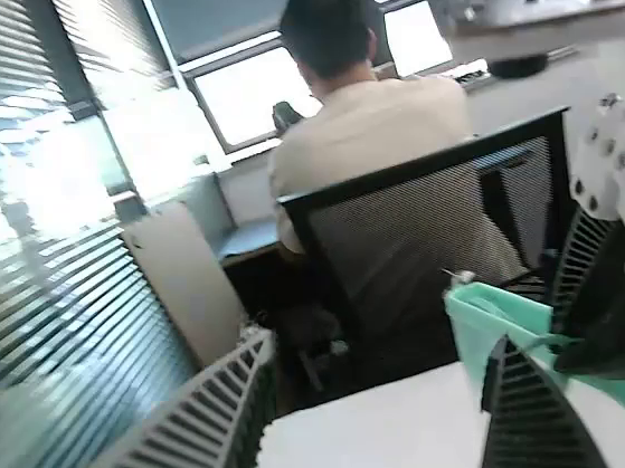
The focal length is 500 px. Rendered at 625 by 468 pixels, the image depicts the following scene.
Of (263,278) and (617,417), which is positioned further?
(263,278)

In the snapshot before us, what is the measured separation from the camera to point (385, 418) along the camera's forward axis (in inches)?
21.00

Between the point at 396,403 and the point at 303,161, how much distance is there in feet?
1.745

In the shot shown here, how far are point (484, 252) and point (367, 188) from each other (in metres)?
0.249

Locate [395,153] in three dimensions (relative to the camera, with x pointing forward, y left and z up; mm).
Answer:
(924, -151, 147)

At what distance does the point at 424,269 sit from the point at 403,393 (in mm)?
373

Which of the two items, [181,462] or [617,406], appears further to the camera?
[617,406]

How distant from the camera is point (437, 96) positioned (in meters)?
0.949

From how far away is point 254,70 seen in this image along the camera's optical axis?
92.89 inches

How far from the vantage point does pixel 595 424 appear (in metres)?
0.418

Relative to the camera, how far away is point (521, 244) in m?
0.900

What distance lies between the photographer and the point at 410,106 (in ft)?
3.074

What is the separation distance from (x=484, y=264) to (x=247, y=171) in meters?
1.693

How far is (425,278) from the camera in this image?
2.986 feet

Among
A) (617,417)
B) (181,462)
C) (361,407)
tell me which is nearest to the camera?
(181,462)

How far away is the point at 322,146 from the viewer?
3.102ft

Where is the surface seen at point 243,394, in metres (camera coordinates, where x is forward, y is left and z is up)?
(0.102, 0.014, -0.033)
